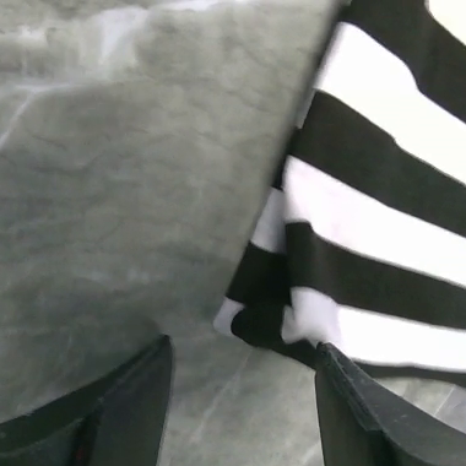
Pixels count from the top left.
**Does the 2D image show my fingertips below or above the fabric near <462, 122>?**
In the 2D image, the fingertips are below the fabric near <462, 122>.

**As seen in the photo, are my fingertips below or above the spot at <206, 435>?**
In the photo, the fingertips are above the spot at <206, 435>.

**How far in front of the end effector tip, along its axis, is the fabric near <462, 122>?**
8.3 centimeters from the fingertips.

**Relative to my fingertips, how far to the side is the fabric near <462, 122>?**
8.1 centimeters to the right to line up with the fabric near <462, 122>.

